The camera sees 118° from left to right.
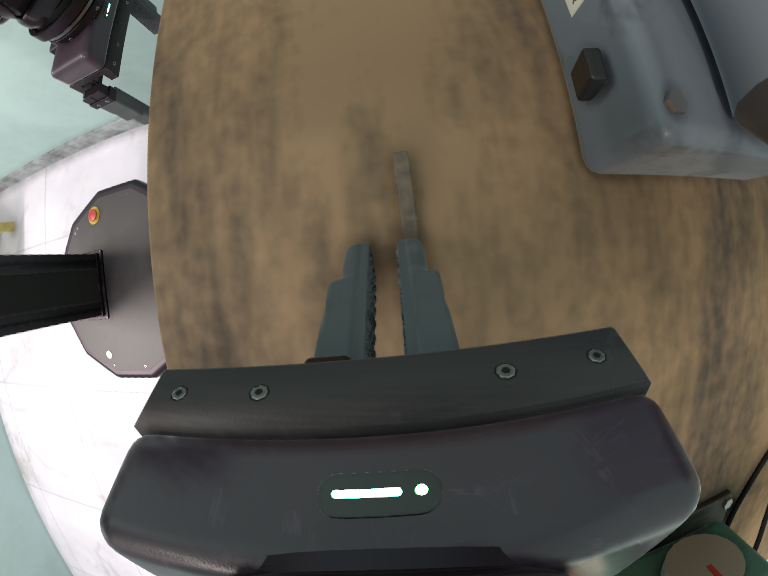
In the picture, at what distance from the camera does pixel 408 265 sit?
0.137m

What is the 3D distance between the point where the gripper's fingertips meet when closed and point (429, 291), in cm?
4.7

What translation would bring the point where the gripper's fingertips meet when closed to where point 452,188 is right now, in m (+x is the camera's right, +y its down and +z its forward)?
(0.031, -0.035, 0.004)

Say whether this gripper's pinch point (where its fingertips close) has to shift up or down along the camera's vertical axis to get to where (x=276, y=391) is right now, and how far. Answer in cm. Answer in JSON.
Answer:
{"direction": "down", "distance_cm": 3.3}

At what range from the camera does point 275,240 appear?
0.566ft

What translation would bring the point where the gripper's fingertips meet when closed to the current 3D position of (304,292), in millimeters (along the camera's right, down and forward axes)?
(-38, 14, 10)

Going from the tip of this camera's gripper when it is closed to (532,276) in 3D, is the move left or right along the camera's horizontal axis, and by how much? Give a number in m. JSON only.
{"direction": "right", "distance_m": 0.070}

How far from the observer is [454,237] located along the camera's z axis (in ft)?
0.555

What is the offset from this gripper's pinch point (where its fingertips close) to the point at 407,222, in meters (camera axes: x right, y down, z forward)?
(0.010, -0.018, 0.003)

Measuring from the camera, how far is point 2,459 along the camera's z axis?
3.501ft

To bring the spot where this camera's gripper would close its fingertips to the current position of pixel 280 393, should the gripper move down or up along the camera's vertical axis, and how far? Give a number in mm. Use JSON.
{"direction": "down", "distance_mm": 33}

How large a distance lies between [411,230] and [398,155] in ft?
0.117

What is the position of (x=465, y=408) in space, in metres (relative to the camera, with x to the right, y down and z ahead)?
(0.015, 0.022, 0.064)

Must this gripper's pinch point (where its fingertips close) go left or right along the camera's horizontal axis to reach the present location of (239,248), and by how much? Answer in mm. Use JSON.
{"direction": "left", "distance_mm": 72}

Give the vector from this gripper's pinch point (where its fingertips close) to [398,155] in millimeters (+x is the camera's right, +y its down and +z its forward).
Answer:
(6, -49, 1)

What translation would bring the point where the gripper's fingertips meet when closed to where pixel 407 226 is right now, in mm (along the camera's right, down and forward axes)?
(10, -16, 3)

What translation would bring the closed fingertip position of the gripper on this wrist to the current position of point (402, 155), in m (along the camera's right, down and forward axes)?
(0.008, -0.049, 0.001)

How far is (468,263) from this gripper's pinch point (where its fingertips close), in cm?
3.9
